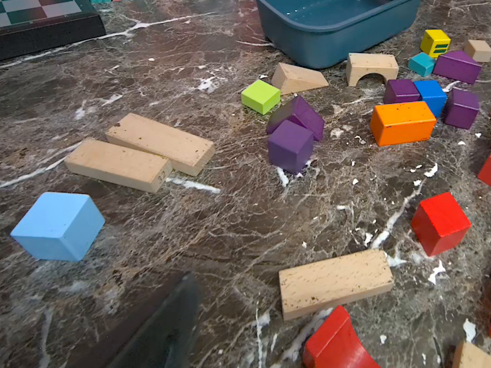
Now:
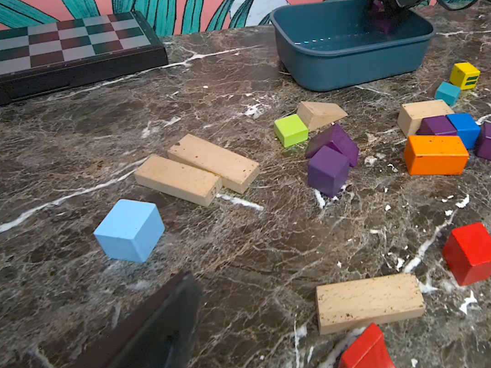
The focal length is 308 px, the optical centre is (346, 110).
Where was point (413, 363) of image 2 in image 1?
[382, 339]
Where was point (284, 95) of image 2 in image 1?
[242, 66]
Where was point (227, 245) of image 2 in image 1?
[179, 234]
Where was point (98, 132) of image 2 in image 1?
[20, 115]
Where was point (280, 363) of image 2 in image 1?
[241, 356]
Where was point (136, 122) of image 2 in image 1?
[68, 102]
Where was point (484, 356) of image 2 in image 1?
[452, 324]
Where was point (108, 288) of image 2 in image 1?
[36, 294]
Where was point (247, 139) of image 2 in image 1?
[201, 116]
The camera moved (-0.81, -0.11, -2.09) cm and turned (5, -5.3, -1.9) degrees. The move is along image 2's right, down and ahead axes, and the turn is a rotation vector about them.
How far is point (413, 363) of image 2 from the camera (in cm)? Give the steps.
In image 1: (382, 339)
Lens distortion: small, but non-square pixels can throw off triangulation
Depth ≈ 20.0 cm
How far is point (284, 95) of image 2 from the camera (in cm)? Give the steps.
In image 1: (242, 66)
Lens distortion: small
Without the rotation = (242, 66) rotated by (-5, 5.3, 1.9) degrees = (275, 91)
Parallax in x = 275 − 284 = -9 px, too small to triangulate
Depth ≈ 41.5 cm
